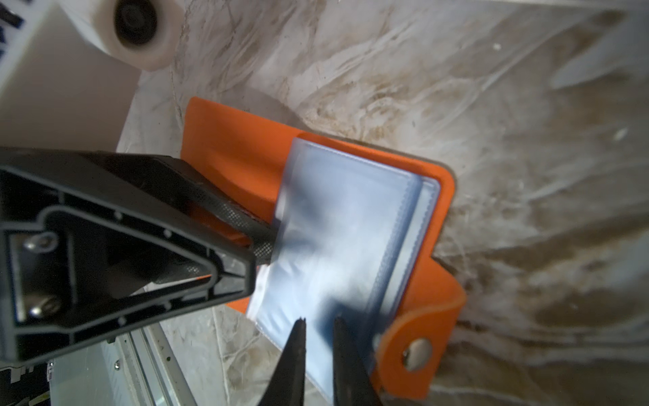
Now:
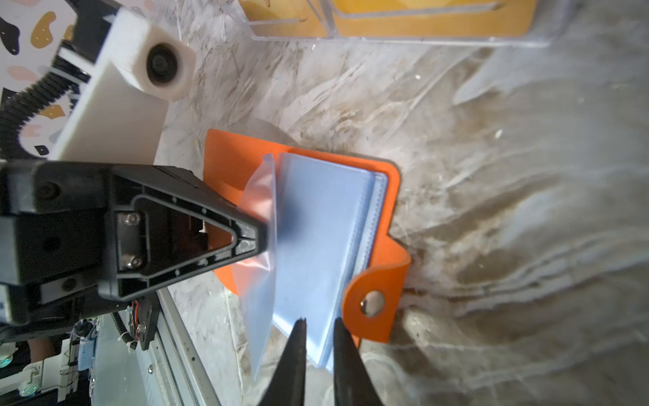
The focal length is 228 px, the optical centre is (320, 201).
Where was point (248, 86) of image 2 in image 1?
[247, 44]
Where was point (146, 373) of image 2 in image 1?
[112, 367]
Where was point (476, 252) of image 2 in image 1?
[568, 288]
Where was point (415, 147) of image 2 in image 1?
[485, 142]
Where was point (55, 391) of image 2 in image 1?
[7, 371]
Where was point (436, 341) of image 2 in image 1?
[498, 390]
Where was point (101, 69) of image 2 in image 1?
moved
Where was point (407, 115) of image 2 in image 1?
[476, 98]
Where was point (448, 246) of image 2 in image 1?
[526, 275]
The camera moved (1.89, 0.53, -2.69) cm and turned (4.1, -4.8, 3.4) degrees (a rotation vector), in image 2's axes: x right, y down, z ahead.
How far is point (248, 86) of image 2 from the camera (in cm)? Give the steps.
Match in image 1: (247, 44)
Lens distortion: small, but non-square pixels can throw off triangulation
Estimated depth ≈ 19.3 cm
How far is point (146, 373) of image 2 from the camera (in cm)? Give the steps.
Match in image 1: (112, 367)
Lens distortion: small, but non-square pixels can throw off triangulation
Estimated depth ≈ 30.9 cm
